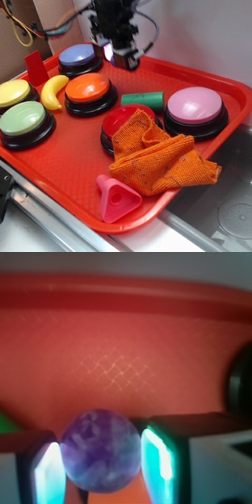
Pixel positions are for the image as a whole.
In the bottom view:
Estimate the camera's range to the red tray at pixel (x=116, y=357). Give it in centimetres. 12.5 centimetres
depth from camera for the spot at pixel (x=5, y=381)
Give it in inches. 4.4 inches
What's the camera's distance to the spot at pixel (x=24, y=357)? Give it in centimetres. 11.4 centimetres
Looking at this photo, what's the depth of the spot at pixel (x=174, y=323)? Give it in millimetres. 132 millimetres
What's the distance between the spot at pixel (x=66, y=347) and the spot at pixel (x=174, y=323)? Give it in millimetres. 81 millimetres
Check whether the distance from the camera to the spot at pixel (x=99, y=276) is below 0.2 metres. yes
